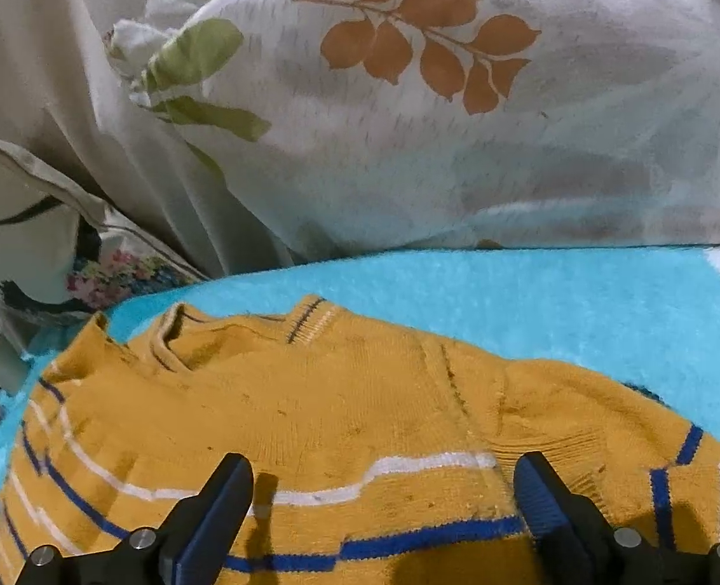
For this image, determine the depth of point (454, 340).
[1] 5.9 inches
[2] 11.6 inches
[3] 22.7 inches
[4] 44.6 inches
[1]
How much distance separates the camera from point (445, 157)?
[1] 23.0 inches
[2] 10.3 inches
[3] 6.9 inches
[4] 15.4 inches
[3]
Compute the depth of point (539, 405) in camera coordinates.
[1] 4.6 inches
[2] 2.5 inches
[1]
